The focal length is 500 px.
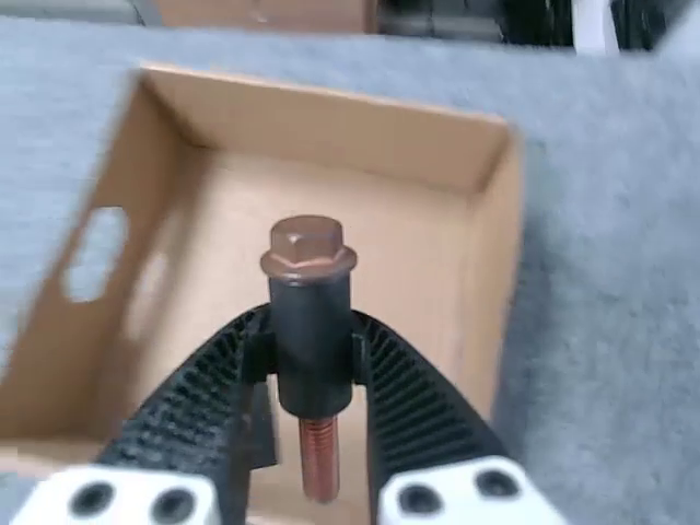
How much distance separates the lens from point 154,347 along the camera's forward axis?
0.851ft

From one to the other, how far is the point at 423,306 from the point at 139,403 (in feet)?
0.498

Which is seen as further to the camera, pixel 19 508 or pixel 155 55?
pixel 155 55

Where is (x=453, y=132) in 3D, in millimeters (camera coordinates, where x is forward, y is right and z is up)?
(231, 51, 58)

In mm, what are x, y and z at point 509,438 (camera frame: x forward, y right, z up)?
(239, 80, -87)

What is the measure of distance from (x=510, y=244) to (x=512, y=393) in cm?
8.1

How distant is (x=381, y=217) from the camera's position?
0.897 ft

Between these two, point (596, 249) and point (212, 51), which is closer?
point (596, 249)

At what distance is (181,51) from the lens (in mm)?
322

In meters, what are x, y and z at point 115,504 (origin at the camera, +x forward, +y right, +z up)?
(0.074, -0.034, -0.037)

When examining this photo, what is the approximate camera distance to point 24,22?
34.1cm

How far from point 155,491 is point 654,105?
33.1 cm

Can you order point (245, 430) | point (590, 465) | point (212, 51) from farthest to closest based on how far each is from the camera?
point (212, 51) > point (590, 465) > point (245, 430)

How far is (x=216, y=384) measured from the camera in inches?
4.04

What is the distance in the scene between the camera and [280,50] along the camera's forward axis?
0.316 m

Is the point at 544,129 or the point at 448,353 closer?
the point at 448,353

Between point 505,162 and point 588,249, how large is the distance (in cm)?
7.8

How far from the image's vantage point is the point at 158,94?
254mm

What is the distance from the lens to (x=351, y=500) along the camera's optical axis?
22.8cm

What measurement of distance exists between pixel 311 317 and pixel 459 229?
173 mm

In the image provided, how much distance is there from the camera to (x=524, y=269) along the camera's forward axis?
0.267 metres

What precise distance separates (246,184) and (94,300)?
0.328 ft

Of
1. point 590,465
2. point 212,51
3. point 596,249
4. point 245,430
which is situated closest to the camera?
point 245,430
